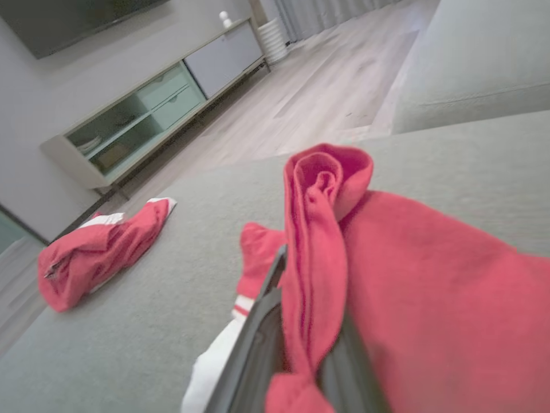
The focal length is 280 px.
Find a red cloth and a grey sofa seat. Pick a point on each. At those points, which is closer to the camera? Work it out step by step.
Red cloth: at (102, 248), depth: about 31.6 cm
Grey sofa seat: at (511, 56), depth: about 36.9 cm
Compare the depths: 31.6 < 36.9
Closer: red cloth
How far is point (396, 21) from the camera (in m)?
2.16
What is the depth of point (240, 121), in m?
1.98
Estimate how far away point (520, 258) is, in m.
0.12
